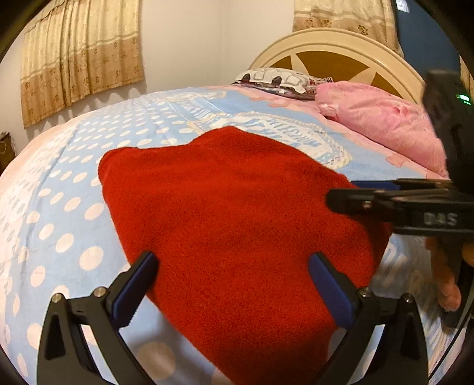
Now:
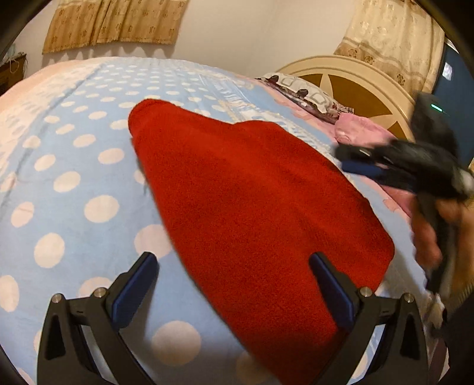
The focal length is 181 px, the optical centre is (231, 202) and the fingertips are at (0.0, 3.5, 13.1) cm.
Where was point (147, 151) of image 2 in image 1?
[113, 200]
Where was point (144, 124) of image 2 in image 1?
[108, 176]
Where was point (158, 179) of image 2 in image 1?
[122, 222]
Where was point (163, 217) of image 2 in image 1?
[131, 254]
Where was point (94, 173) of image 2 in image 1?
[83, 230]
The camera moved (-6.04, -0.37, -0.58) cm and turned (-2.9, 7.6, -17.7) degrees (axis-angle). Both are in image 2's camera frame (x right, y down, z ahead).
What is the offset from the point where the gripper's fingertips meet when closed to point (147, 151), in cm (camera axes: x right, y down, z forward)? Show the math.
Match in image 1: (113, 200)
Lens distortion: too large to triangulate
Estimated depth ≈ 14.4 cm
Right of the camera ≈ -7.5 cm
Down from the camera ≈ -4.6 cm
Offset = (right, down, depth) - fingertips = (-7.5, -4.6, 14.4) - (0.0, 3.5, 13.1) = (-7.5, -8.1, 1.3) cm
If I closed now, would that point be between the fingertips? no
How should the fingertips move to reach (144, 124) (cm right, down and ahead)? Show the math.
Match in image 1: (108, 176)
Lens distortion: too large to triangulate
Estimated depth ≈ 15.4 cm
Right of the camera ≈ -8.7 cm
Down from the camera ≈ -7.8 cm
Offset = (right, down, depth) - fingertips = (-8.7, -7.8, 15.4) - (0.0, 3.5, 13.1) = (-8.7, -11.3, 2.3) cm
If I closed now, would that point be between the fingertips? no
